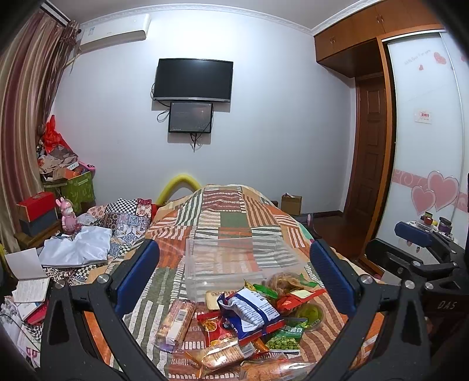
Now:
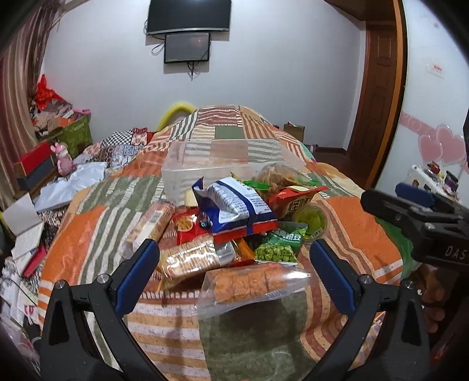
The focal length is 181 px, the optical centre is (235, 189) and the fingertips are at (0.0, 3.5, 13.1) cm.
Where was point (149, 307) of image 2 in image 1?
out of view
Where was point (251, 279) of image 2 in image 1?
[270, 369]
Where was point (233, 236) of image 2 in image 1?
[253, 338]
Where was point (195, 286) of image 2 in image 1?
[226, 371]
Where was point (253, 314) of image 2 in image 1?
out of view
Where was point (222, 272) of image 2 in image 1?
[251, 367]
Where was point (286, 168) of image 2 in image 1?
[291, 276]
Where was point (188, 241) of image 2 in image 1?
[215, 339]
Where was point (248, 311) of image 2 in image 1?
out of view
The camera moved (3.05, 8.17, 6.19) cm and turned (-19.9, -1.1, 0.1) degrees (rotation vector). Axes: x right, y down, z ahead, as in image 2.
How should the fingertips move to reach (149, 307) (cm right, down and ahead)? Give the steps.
In image 1: out of view, so can't triangulate
Depth ≈ 14.3 cm
Right of the camera ≈ -9.0 cm
Down from the camera ≈ 12.4 cm
Offset = (right, down, depth) − fingertips = (-9.0, 12.4, 14.3) − (0.0, 3.5, 13.1) = (-9.0, 8.9, 1.2) cm
Would the fingertips close on that exact spot? no
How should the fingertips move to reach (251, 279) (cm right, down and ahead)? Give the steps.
In image 1: (270, 369)
Lens distortion: too large to triangulate
Depth ≈ 11.3 cm
Right of the camera ≈ 1.1 cm
Down from the camera ≈ 6.2 cm
Offset = (right, down, depth) − fingertips = (1.1, 6.2, 11.3) − (0.0, 3.5, 13.1) = (1.1, 2.7, -1.8) cm
Would the fingertips close on that exact spot? no
